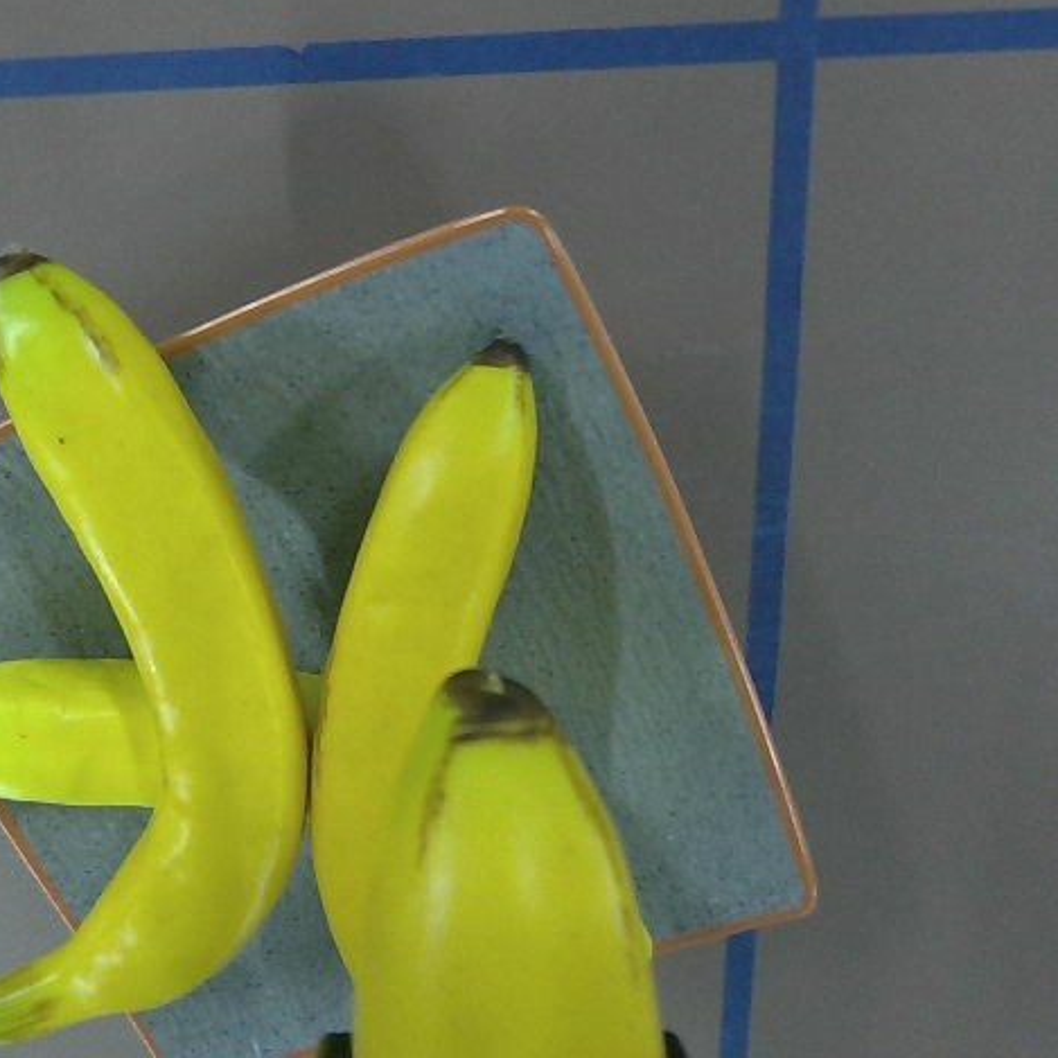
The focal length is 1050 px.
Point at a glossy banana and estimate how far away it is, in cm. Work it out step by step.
Location: (434, 560)
Endpoints: (320, 886), (509, 341)
Size in the image = sqrt((509 - 320)**2 + (886 - 341)**2) = 577 px
Real size ~ 14.2 cm
Distance from the camera = focal length * real size / size in the image = 1050 * 14.2 / 577 = 25.8 cm
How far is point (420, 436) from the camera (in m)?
0.244
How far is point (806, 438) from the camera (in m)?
0.313
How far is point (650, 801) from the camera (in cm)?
30.1
